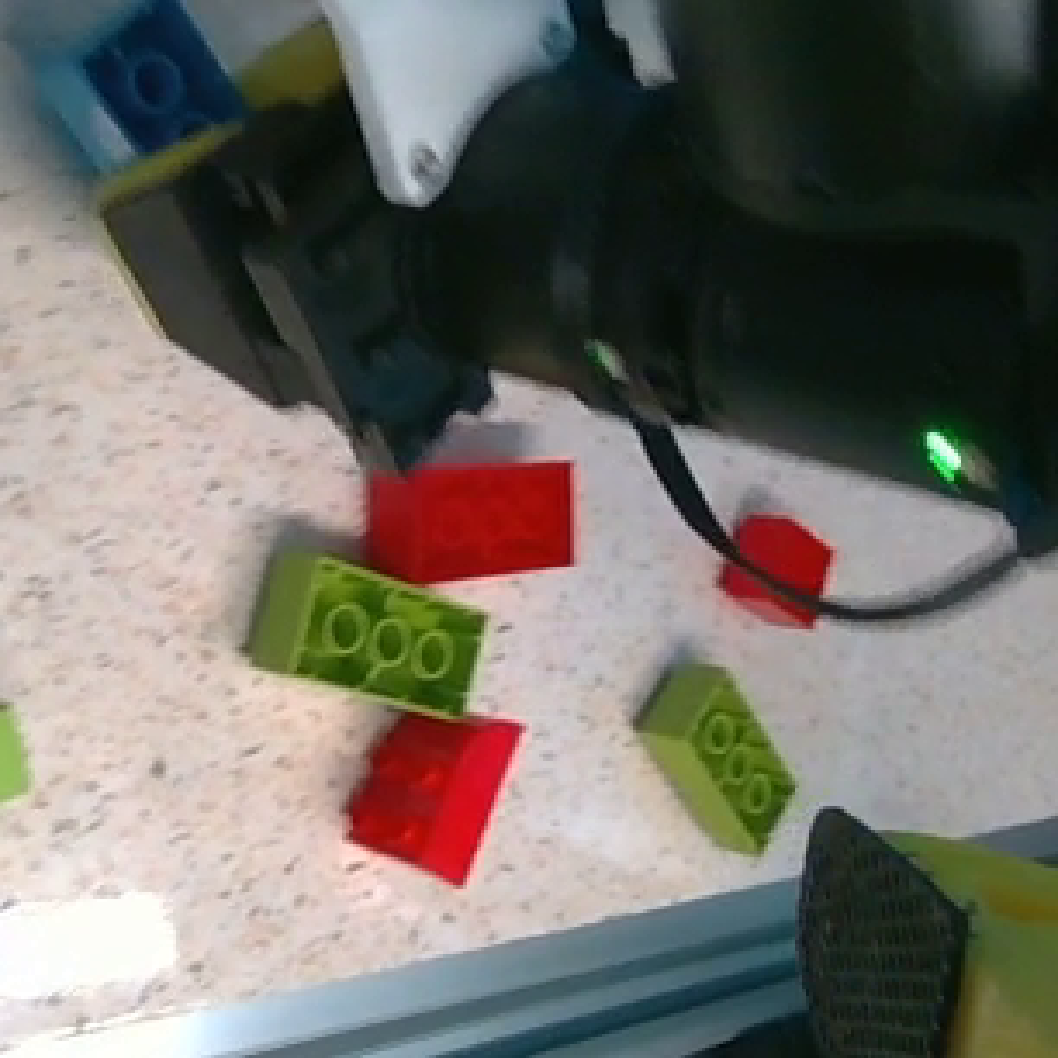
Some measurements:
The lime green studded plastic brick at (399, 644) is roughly 31 mm across.
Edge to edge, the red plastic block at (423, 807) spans 35 mm.
